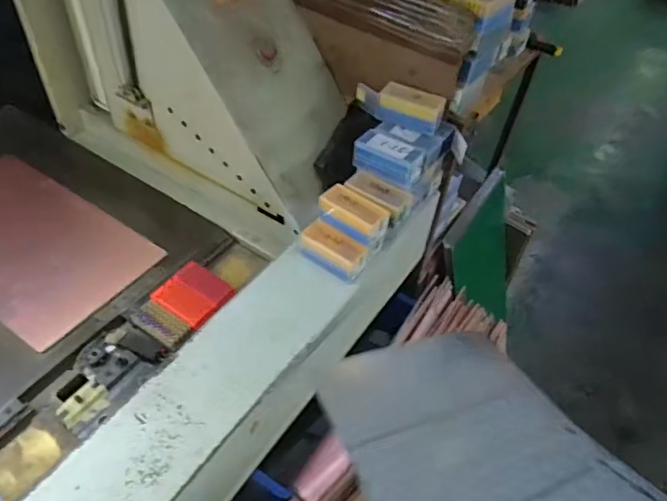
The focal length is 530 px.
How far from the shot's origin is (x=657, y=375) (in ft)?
5.917

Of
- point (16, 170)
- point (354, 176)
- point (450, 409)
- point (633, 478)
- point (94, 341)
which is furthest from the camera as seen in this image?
point (16, 170)

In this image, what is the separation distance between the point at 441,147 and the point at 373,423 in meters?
0.545

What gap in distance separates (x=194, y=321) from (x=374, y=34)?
661mm

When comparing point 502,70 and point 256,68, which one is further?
point 502,70

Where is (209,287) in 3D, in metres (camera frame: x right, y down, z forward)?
(-0.234, 0.070, 0.993)

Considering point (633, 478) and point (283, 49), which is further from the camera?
point (283, 49)

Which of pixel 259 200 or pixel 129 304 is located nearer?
pixel 129 304

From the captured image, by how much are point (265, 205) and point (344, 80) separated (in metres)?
0.341

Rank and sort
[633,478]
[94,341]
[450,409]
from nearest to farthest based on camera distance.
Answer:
[633,478] < [450,409] < [94,341]

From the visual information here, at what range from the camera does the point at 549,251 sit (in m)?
2.259

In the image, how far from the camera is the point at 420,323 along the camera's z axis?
131.5cm

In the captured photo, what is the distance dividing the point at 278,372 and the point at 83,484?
0.307 metres

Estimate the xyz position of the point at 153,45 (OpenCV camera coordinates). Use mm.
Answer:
(-342, -388, 1002)

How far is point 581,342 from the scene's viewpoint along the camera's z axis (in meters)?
1.841

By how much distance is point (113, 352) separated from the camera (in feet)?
3.014

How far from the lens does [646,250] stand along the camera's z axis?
75.25 inches

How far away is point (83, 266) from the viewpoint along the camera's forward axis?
1.016 metres

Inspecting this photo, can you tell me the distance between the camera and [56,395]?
0.867 metres

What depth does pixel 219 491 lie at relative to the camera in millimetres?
844

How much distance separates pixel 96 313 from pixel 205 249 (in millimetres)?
239

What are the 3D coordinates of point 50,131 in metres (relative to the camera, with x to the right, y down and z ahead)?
(-0.704, -0.297, 1.315)

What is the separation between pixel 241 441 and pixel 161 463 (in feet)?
0.420
